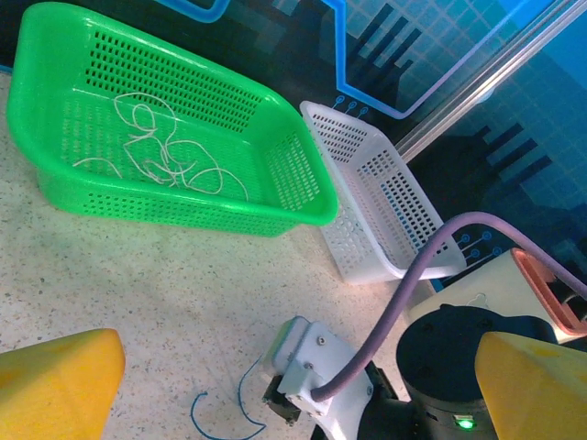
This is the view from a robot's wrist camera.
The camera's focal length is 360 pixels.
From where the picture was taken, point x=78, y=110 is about 0.437 m away.
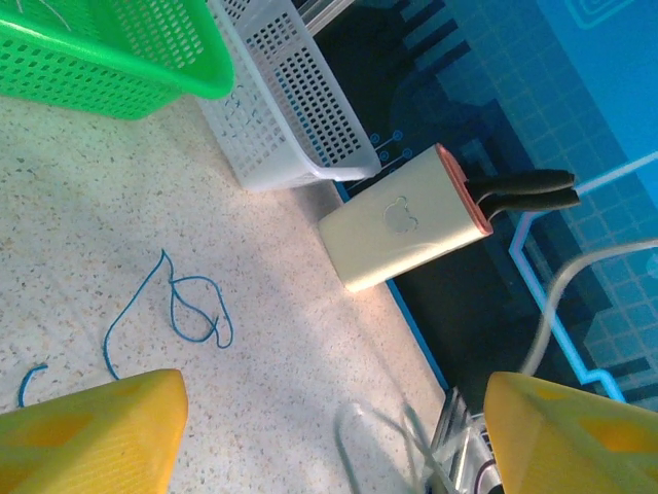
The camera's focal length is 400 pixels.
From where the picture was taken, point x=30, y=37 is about 0.209 m away.
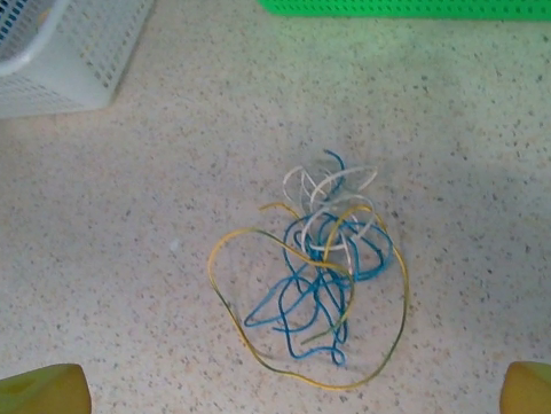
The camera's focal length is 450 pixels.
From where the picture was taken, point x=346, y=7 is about 0.349 m away.
